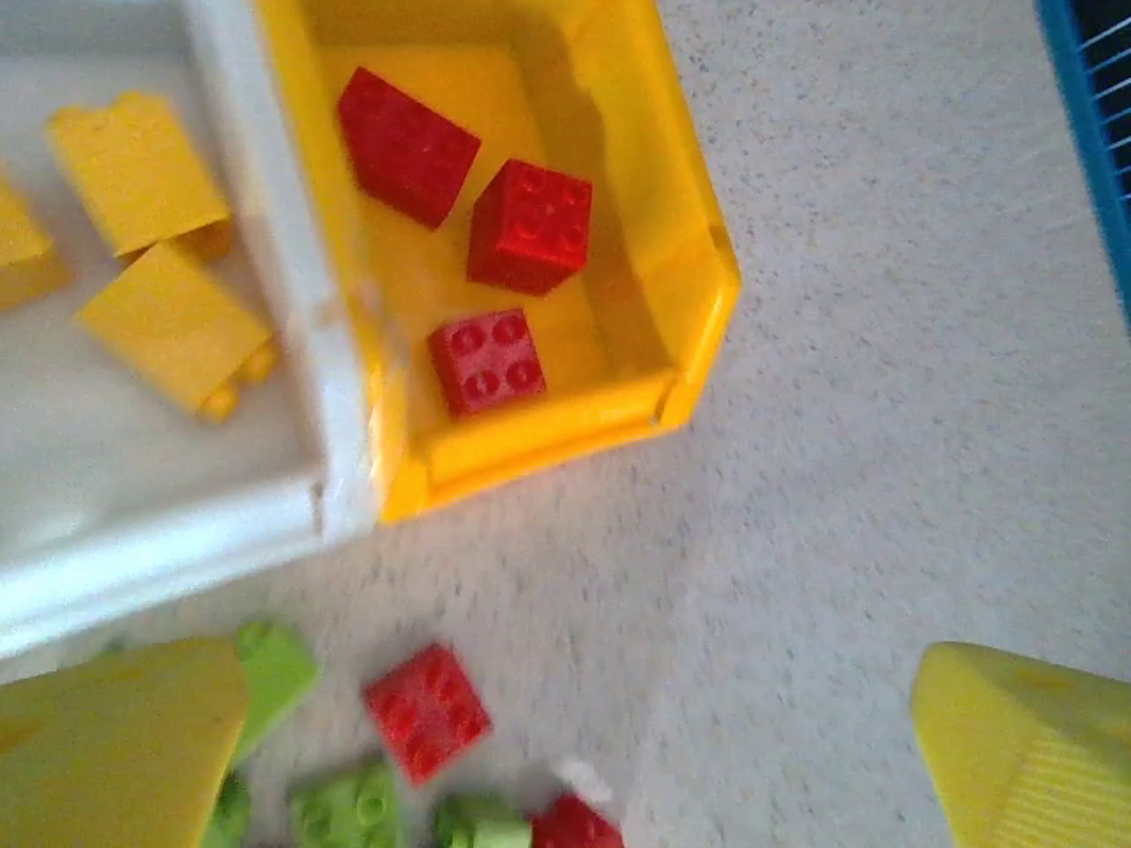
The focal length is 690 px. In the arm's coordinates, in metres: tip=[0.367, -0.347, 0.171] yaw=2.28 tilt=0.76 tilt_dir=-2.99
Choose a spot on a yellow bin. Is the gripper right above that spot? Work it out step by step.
Yellow bin: at (693, 239)
Spot straight below the gripper: (369, 588)
Error right in the image ≈ 0.080 m
Error up in the image ≈ 0.110 m
Image right, in the arm's axes = (cos(yaw), sin(yaw)) = (cos(2.28), sin(2.28)) = (-0.651, 0.759)
Image up, in the arm's axes = (-sin(yaw), cos(yaw)) = (-0.759, -0.651)
Move = error right · image right + error up · image up = 0.080 · (-0.651, 0.759) + 0.110 · (-0.759, -0.651) = (-0.136, -0.011) m
Goal = tip + move = (0.367, -0.347) + (-0.136, -0.011) = (0.231, -0.358) m
Length of the move = √((-0.136)² + (-0.011)²) = 0.136 m
Lined up (within 0.02 m)? 0.136 ≥ 0.02, so no
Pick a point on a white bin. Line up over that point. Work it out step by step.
White bin: at (285, 265)
Spot straight below the gripper: (369, 588)
Error right in the image ≈ -0.037 m
Error up in the image ≈ 0.079 m
Image right, in the arm's axes = (cos(yaw), sin(yaw)) = (cos(2.28), sin(2.28)) = (-0.651, 0.759)
Image up, in the arm's axes = (-sin(yaw), cos(yaw)) = (-0.759, -0.651)
Move = error right · image right + error up · image up = -0.037 · (-0.651, 0.759) + 0.079 · (-0.759, -0.651) = (-0.036, -0.080) m
Goal = tip + move = (0.367, -0.347) + (-0.036, -0.080) = (0.331, -0.427) m
Length of the move = √((-0.036)² + (-0.080)²) = 0.088 m
Already lined up (within 0.02 m)? 0.088 ≥ 0.02, so no
